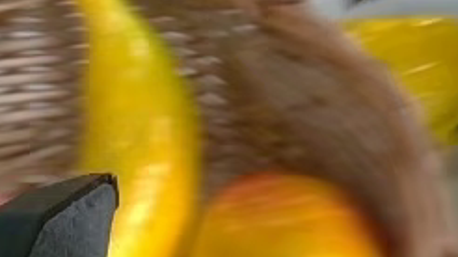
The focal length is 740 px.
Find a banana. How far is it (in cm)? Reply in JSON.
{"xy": [142, 136], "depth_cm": 20.7}
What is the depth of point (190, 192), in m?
0.21
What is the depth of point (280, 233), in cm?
16.5
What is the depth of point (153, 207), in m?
0.20
